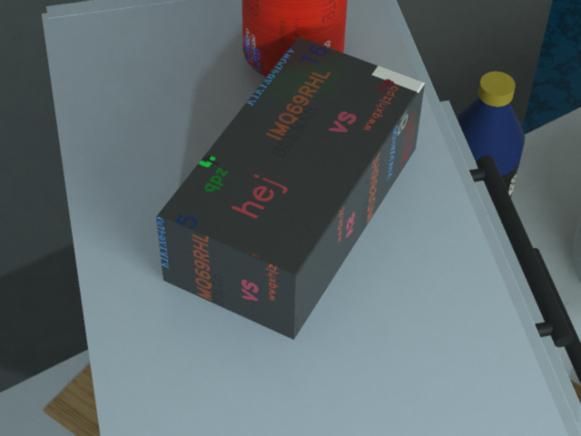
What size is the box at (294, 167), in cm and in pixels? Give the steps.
Real size: about 15.2 cm
Edges: (210, 300), (363, 61)
Size in pixels = sqrt((363 - 210)^2 + (300 - 61)^2) = 284 px
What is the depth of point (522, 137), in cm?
106.6
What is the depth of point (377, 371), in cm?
57.1
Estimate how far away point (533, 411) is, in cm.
55.8
